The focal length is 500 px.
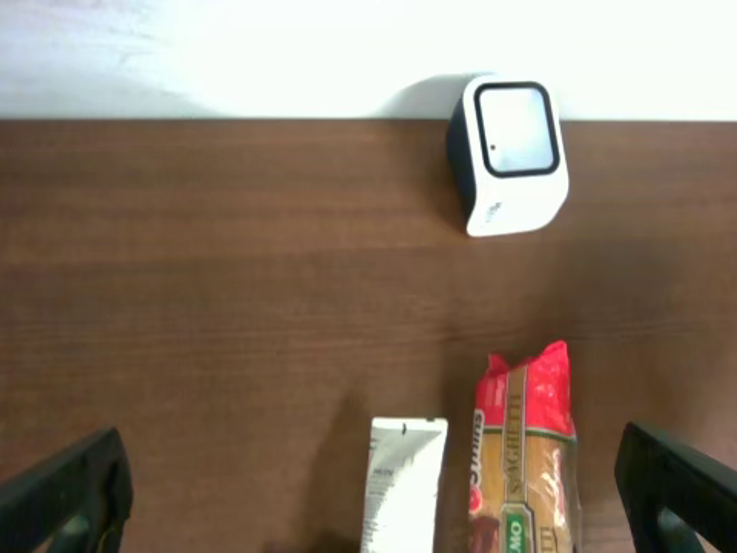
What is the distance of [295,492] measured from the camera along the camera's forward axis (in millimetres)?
367

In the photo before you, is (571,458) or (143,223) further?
(143,223)

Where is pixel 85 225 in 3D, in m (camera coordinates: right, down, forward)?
(-0.244, -0.044, 0.431)

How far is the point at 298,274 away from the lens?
44.1 cm

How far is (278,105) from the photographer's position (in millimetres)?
497

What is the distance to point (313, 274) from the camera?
44.3cm

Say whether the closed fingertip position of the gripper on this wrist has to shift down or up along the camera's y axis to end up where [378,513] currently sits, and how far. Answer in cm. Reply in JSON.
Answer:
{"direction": "down", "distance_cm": 12.4}

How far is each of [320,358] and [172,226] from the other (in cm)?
17.6

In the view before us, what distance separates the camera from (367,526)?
1.097ft

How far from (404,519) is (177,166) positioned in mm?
361

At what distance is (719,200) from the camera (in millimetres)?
554

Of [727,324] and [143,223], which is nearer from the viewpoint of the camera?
[143,223]

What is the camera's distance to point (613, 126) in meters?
0.575

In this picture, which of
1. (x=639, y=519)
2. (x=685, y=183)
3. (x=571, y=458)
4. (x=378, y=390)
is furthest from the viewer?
(x=685, y=183)

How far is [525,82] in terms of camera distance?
1.491 ft

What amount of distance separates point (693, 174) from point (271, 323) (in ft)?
1.653

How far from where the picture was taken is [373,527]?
13.04 inches

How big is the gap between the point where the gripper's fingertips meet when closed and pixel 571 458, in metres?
0.318

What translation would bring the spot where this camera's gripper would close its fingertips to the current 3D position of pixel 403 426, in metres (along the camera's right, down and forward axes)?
(0.023, 0.071, 0.255)

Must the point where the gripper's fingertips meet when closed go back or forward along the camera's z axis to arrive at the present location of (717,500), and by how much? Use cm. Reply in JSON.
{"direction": "back", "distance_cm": 3.0}

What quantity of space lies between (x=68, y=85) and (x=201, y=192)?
0.149m

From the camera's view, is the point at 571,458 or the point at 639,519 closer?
the point at 639,519

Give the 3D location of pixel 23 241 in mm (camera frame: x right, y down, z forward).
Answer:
(-287, -29, 417)

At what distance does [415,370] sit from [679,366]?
25.5cm

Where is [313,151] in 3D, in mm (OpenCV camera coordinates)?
(-54, -125, 498)

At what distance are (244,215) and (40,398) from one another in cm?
21.4

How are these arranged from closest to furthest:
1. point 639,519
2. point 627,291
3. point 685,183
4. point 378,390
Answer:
1. point 639,519
2. point 378,390
3. point 627,291
4. point 685,183
